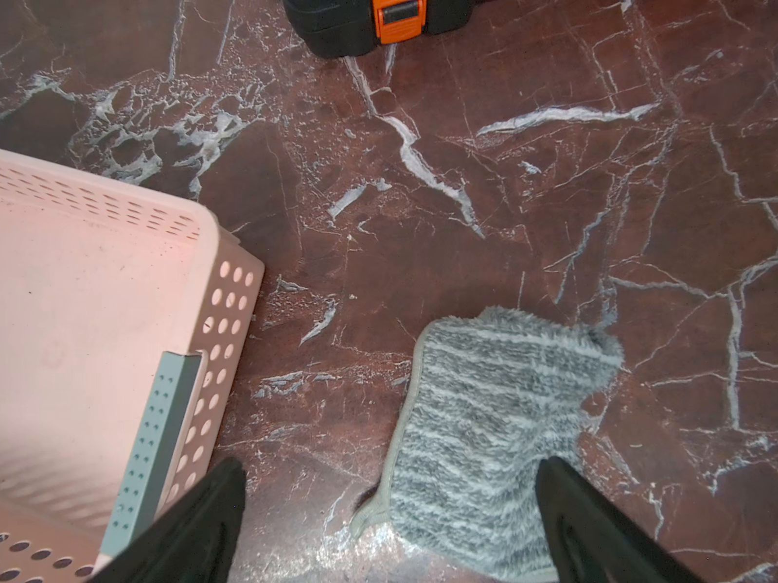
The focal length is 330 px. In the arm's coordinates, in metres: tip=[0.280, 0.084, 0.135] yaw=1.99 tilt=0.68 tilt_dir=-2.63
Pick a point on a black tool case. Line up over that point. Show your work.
Black tool case: at (334, 25)
Spot straight below the gripper: (404, 416)
Gap right in the picture ≈ -0.046 m
Gap up in the picture ≈ 0.236 m
Picture right, in the arm's axes = (cos(yaw), sin(yaw)) = (cos(1.99), sin(1.99)) = (-0.407, 0.913)
Picture up, in the arm's axes = (-sin(yaw), cos(yaw)) = (-0.913, -0.407)
Move = gap right * picture right + gap up * picture up = -0.046 * (-0.407, 0.913) + 0.236 * (-0.913, -0.407) = (-0.197, -0.138) m
Goal = tip + move = (0.280, 0.084) + (-0.197, -0.138) = (0.083, -0.054) m
Length of the move = sqrt((-0.197)^2 + (-0.138)^2) = 0.241 m
Lined up to begin with (within 0.02 m)? 0.241 >= 0.02, so no
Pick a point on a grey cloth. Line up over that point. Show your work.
Grey cloth: at (505, 375)
Spot straight below the gripper: (404, 416)
Gap right in the picture ≈ 0.054 m
Gap up in the picture ≈ 0.024 m
Picture right, in the arm's axes = (cos(yaw), sin(yaw)) = (cos(1.99), sin(1.99)) = (-0.407, 0.913)
Picture up, in the arm's axes = (-sin(yaw), cos(yaw)) = (-0.913, -0.407)
Move = gap right * picture right + gap up * picture up = 0.054 * (-0.407, 0.913) + 0.024 * (-0.913, -0.407) = (-0.044, 0.040) m
Goal = tip + move = (0.280, 0.084) + (-0.044, 0.040) = (0.236, 0.124) m
Length of the move = sqrt((-0.044)^2 + 0.040^2) = 0.059 m
Lined up to begin with (within 0.02 m)? 0.059 >= 0.02, so no
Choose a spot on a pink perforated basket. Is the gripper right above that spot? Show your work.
Pink perforated basket: at (87, 272)
Spot straight below the gripper: (404, 416)
Gap right in the picture ≈ -0.234 m
Gap up in the picture ≈ 0.088 m
Picture right, in the arm's axes = (cos(yaw), sin(yaw)) = (cos(1.99), sin(1.99)) = (-0.407, 0.913)
Picture up, in the arm's axes = (-sin(yaw), cos(yaw)) = (-0.913, -0.407)
Move = gap right * picture right + gap up * picture up = -0.234 * (-0.407, 0.913) + 0.088 * (-0.913, -0.407) = (0.015, -0.249) m
Goal = tip + move = (0.280, 0.084) + (0.015, -0.249) = (0.295, -0.165) m
Length of the move = sqrt(0.015^2 + (-0.249)^2) = 0.249 m
Lined up (within 0.02 m)? 0.249 >= 0.02, so no
